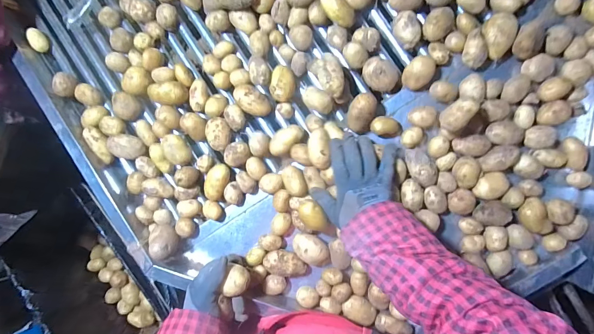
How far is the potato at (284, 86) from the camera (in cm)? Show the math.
Opposite edges: (282, 65), (282, 102)
Physical size ≈ 6.7 cm
Size in the image = 102 - 65 = 37 px
Focal length ≈ 310 px
Distance from the camera = focal length * physical size / size in the image = 310 * 6.7 / 37 = 56.1 cm
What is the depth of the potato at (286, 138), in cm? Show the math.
Opposite edges: (271, 153), (299, 126)
Physical size ≈ 7.0 cm
Size in the image = sqrt((299 - 271)^2 + (153 - 126)^2) = 39 px
Distance from the camera = focal length * physical size / size in the image = 310 * 7.0 / 39 = 55.6 cm
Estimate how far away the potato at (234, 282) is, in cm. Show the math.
Opposite edges: (243, 266), (230, 297)
Physical size ≈ 5.5 cm
Size in the image = sqrt((243 - 230)^2 + (297 - 266)^2) = 34 px
Distance from the camera = focal length * physical size / size in the image = 310 * 5.5 / 34 = 50.1 cm
